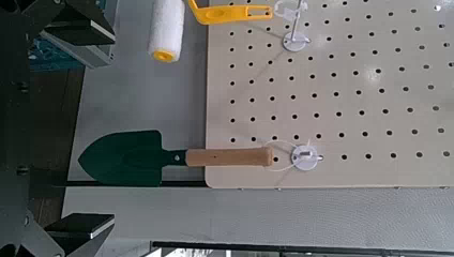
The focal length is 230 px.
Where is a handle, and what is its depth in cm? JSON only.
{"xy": [253, 156], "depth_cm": 22.7}
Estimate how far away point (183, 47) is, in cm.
41.6
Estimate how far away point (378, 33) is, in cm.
32.6
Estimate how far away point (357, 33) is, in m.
0.332
